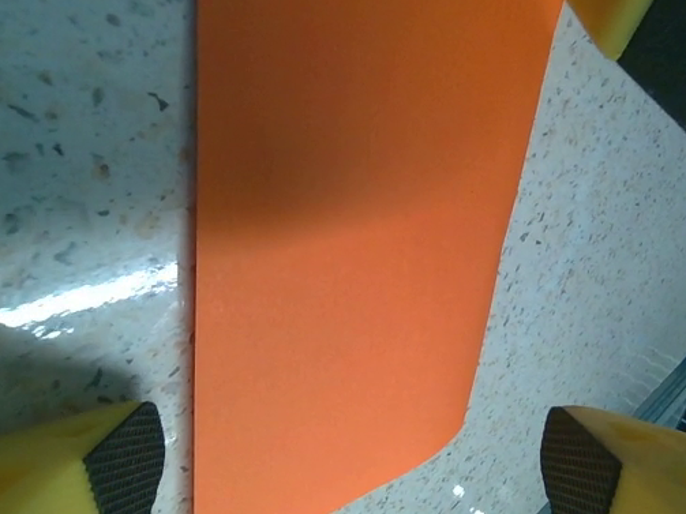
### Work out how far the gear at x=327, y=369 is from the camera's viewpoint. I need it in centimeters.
not in this picture

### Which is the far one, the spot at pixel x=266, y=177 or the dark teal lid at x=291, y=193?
no dark teal lid visible

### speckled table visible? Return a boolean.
true

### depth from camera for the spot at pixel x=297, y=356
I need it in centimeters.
11.8

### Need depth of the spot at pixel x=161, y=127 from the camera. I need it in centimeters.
7.7

